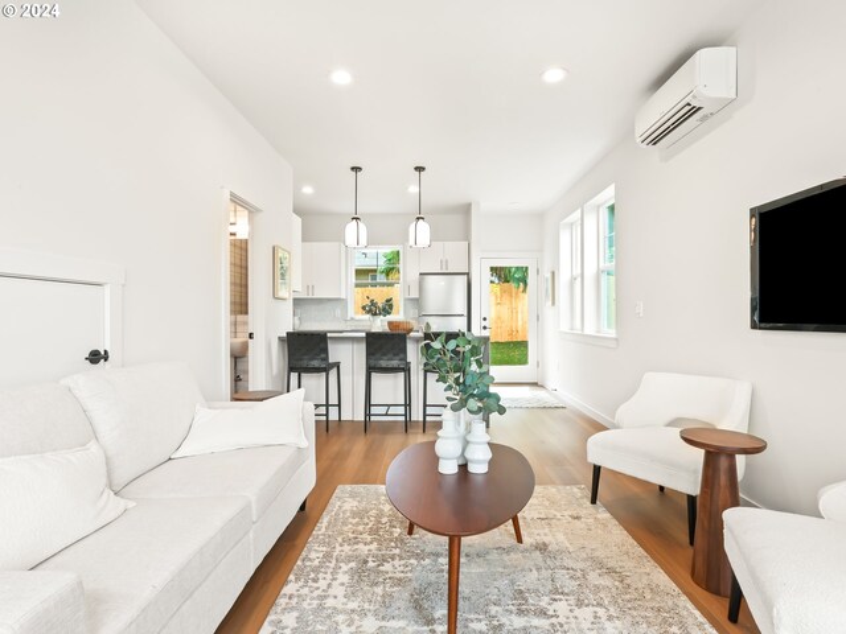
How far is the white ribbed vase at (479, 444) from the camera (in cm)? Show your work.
Edge pixels: (482, 414), (474, 474)
Physical size ≈ 25.6 cm
Size in the image = √((482 - 474)² + (474 - 414)²) = 61 px
Focal length ≈ 440 px
Depth = focal length · physical size / size in the image = 440 · 25.6 / 61 = 184.7 cm
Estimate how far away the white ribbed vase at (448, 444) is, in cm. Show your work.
Edge pixels: (450, 408), (443, 474)
Physical size ≈ 28.6 cm
Size in the image = √((450 - 443)² + (474 - 408)²) = 66 px
Depth = focal length · physical size / size in the image = 440 · 28.6 / 66 = 190.7 cm
